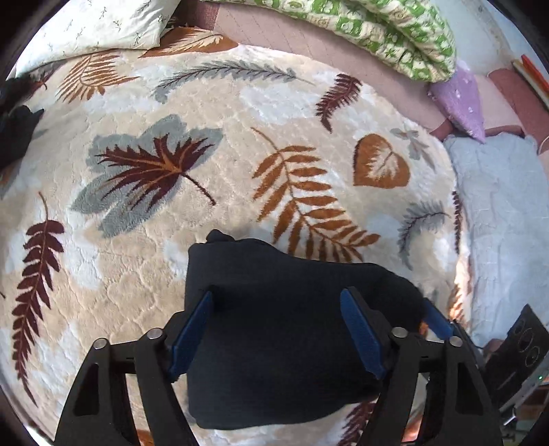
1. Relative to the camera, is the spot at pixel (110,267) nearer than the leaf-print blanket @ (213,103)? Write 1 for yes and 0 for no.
1
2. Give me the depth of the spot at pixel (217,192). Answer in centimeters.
roughly 15.4 cm
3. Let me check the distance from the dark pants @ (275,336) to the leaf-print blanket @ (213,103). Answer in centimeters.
roughly 20.8 cm
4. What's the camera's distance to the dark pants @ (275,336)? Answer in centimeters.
roughly 11.4 cm
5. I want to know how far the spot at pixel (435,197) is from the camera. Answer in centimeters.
roughly 29.5 cm
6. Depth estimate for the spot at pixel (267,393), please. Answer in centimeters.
roughly 10.0 cm
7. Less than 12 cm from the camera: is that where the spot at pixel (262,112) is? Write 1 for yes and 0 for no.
0
